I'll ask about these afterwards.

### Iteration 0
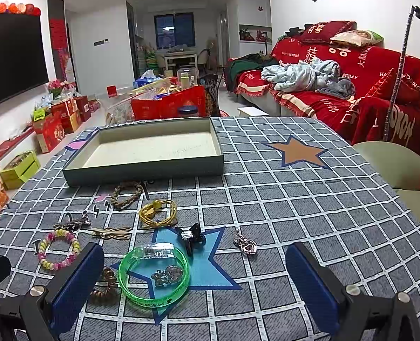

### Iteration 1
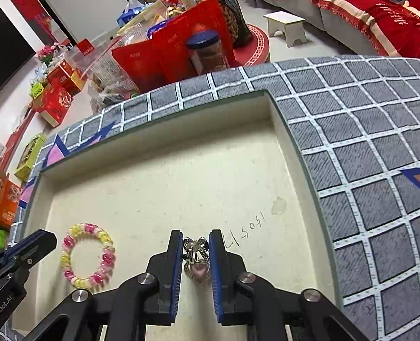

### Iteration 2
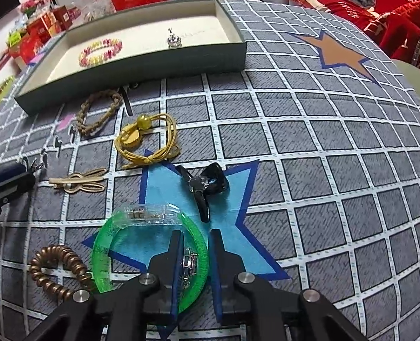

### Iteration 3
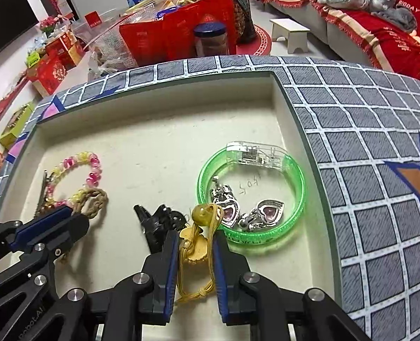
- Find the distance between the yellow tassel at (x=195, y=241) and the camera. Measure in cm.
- 12.2 centimetres
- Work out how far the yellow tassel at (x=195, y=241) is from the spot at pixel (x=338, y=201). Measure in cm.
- 10.8 centimetres
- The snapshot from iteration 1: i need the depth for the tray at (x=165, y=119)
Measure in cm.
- 18.6 centimetres
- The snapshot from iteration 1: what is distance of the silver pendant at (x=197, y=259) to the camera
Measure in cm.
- 12.1 centimetres
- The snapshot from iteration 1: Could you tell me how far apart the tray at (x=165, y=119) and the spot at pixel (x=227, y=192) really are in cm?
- 8.4 centimetres
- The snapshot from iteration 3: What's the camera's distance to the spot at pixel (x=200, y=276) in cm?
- 12.3 centimetres
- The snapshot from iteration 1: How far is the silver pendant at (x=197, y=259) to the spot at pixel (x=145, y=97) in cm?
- 22.7 centimetres
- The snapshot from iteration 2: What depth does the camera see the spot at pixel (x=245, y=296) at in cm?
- 6.6 centimetres
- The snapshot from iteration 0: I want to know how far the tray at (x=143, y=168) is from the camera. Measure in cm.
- 33.3 centimetres
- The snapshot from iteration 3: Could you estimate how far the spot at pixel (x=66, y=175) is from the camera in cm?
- 18.6 centimetres
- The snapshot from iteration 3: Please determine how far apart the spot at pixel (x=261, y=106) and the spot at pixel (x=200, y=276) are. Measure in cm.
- 15.9 centimetres
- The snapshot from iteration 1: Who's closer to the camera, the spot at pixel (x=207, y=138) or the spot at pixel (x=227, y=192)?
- the spot at pixel (x=227, y=192)
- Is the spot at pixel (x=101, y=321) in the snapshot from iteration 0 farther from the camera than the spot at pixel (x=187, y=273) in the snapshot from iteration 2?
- yes
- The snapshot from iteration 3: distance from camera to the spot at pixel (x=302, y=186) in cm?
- 13.2 centimetres
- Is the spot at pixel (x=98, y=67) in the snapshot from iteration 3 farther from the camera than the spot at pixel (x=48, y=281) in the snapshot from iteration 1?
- yes
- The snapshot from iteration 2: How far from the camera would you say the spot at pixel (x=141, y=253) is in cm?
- 12.7 centimetres
